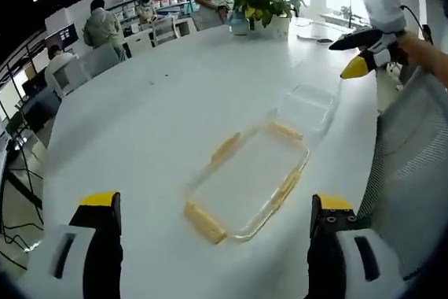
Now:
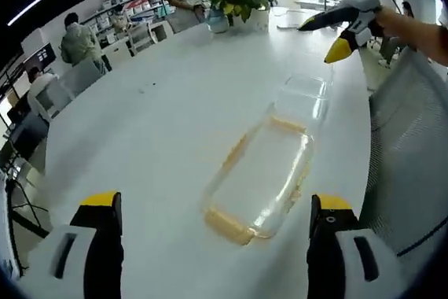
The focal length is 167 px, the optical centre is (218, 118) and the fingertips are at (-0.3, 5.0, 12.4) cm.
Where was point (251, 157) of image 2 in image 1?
[242, 159]
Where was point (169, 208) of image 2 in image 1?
[152, 197]
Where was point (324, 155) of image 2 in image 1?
[317, 166]
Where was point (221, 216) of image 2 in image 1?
[200, 213]
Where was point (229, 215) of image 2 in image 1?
[209, 212]
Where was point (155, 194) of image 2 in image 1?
[143, 181]
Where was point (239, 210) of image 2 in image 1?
[218, 209]
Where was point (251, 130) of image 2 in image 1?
[248, 132]
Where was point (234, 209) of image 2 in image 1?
[214, 207]
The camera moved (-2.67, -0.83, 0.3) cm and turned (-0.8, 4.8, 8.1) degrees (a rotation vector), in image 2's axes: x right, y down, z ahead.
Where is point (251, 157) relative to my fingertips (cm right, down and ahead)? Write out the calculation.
Match in image 1: (242, 159)
Lens distortion: small
Corrected for the turn = (242, 159) rotated by (0.8, -4.8, -8.1) degrees = (233, 153)
Disparity in x = 233 − 251 = -18 px
Pixels from centre = 233 − 218 = 15 px
Depth = (focal length × move right − pixels from centre × move ahead) ÷ disparity = (167 × (-2.67) − 15 × 0.3) ÷ (-18) = (-445.89 − 4.5) ÷ (-18) = -450.39 ÷ (-18) = 25.0 cm
Right of the camera ≈ 5.2 cm
Down from the camera ≈ 6.1 cm
Offset = (right, down, depth) − fingertips = (5.2, 6.1, 25.0) − (-0.3, 5.0, 12.4) = (5.5, 1.1, 12.6) cm
Between the fingers? no
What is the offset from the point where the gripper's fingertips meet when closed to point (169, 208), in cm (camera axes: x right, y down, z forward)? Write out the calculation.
Match in image 1: (152, 197)
Lens distortion: noticeable, but triangulation still works here
Corrected for the turn = (152, 197) rotated by (0.8, -4.8, -8.1) degrees = (148, 207)
Disparity in x = 148 − 169 = -21 px
Pixels from centre = 148 − 218 = -70 px
Depth = (focal length × move right − pixels from centre × move ahead) ÷ disparity = (167 × (-2.67) − (-70) × 0.3) ÷ (-21) = (-445.89 − (-21)) ÷ (-21) = -424.89 ÷ (-21) = 20.2 cm
Right of the camera ≈ -6.9 cm
Down from the camera ≈ 12.7 cm
Offset = (right, down, depth) − fingertips = (-6.9, 12.7, 20.2) − (-0.3, 5.0, 12.4) = (-6.6, 7.7, 7.8) cm
Between the fingers? no
